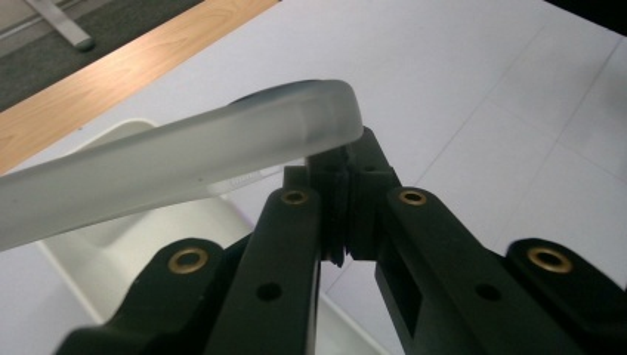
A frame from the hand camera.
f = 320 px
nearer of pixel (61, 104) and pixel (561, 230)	pixel (561, 230)
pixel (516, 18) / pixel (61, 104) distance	61.3 centimetres
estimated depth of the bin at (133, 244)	27.9 centimetres
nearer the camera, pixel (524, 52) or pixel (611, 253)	pixel (611, 253)
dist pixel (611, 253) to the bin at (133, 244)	44.5 centimetres
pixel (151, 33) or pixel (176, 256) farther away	pixel (151, 33)
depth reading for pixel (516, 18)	46.4 centimetres
